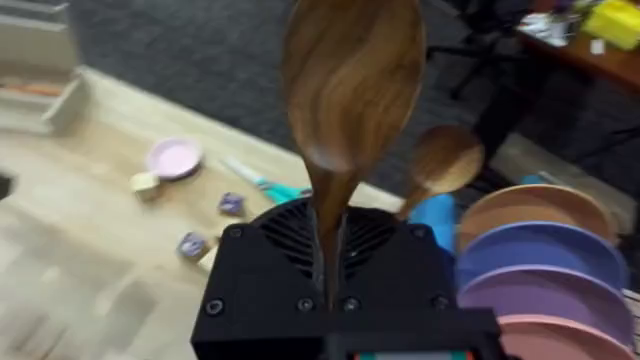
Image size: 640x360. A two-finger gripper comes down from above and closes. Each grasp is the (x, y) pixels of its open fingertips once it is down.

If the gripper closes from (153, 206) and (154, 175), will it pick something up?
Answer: Yes

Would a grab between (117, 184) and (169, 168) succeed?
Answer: No

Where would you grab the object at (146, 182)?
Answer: [[129, 194], [167, 187]]

